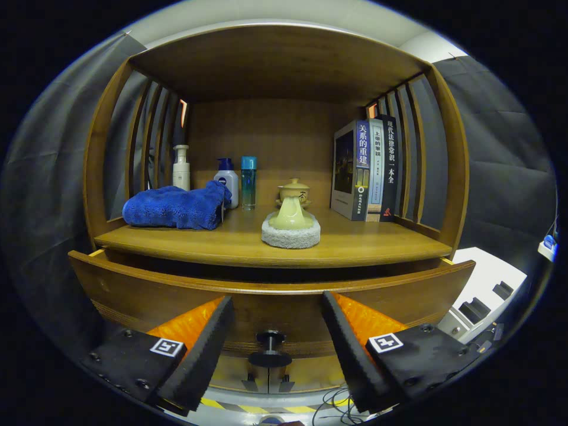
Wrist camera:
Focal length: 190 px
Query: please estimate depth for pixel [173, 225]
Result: 270 mm
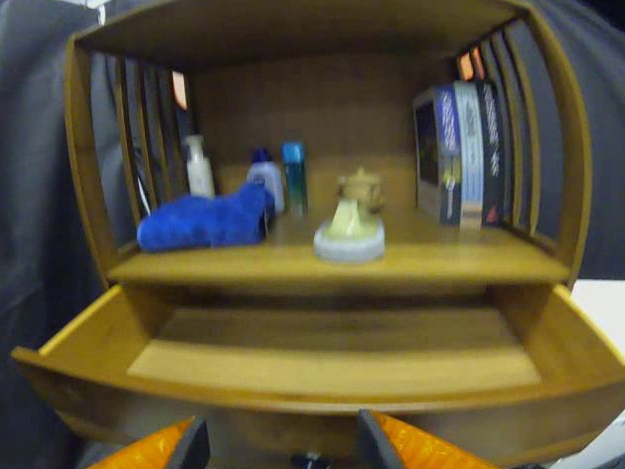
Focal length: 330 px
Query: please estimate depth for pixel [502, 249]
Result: 358 mm
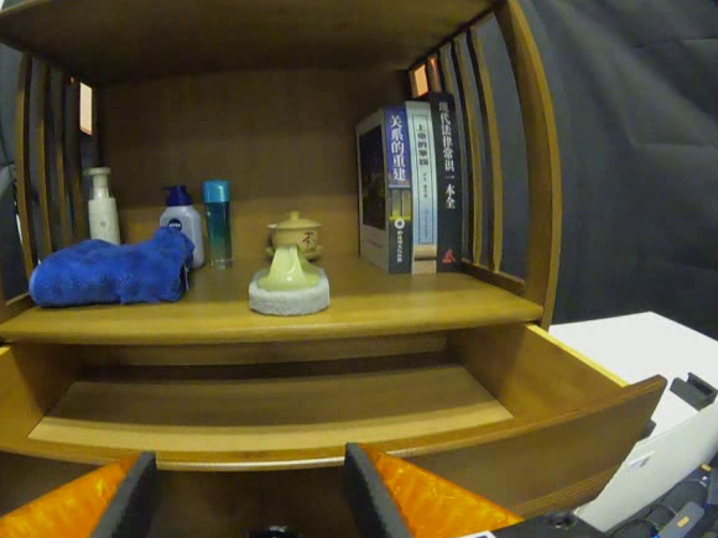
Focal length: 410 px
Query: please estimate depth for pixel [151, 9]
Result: 323 mm
